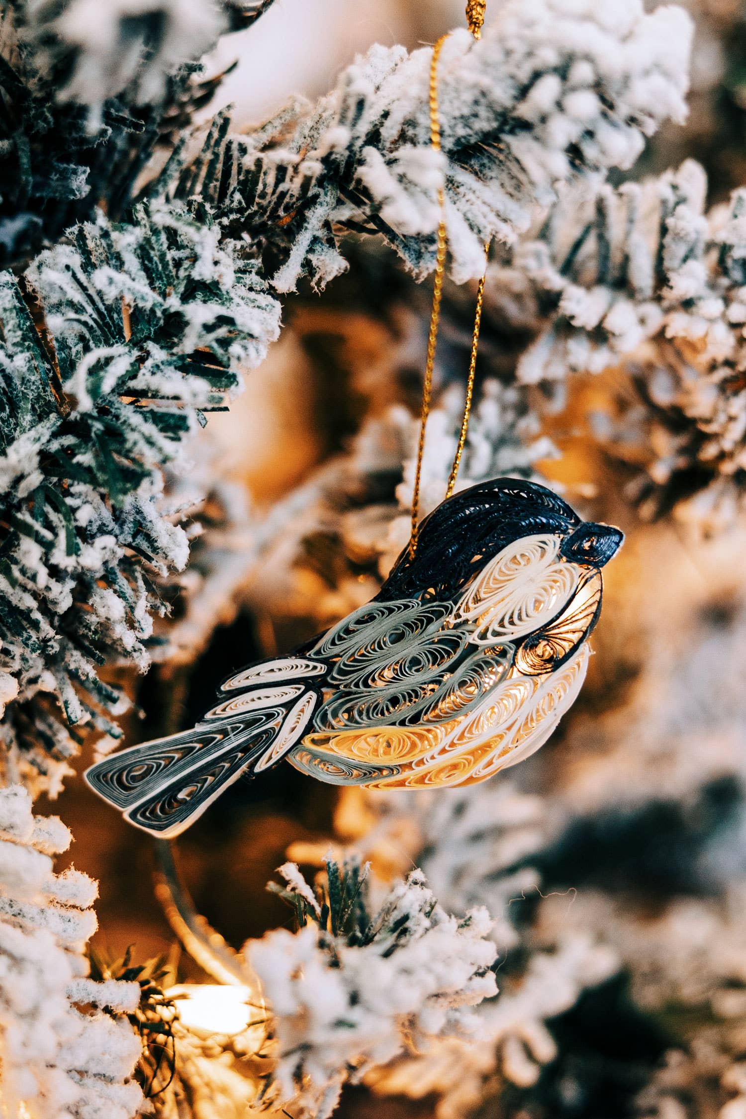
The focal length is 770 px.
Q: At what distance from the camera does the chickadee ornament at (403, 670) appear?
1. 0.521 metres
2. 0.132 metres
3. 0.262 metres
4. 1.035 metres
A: 2
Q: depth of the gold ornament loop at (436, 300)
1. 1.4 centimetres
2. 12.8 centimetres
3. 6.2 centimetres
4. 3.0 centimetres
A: 2
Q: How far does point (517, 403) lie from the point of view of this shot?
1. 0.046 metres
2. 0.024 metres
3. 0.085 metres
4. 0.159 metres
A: 4
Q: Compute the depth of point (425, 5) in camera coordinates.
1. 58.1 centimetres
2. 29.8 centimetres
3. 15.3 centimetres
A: 3
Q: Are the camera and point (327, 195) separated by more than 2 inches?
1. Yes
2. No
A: 1
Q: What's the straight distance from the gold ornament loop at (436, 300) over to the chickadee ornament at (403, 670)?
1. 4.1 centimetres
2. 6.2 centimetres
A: 2
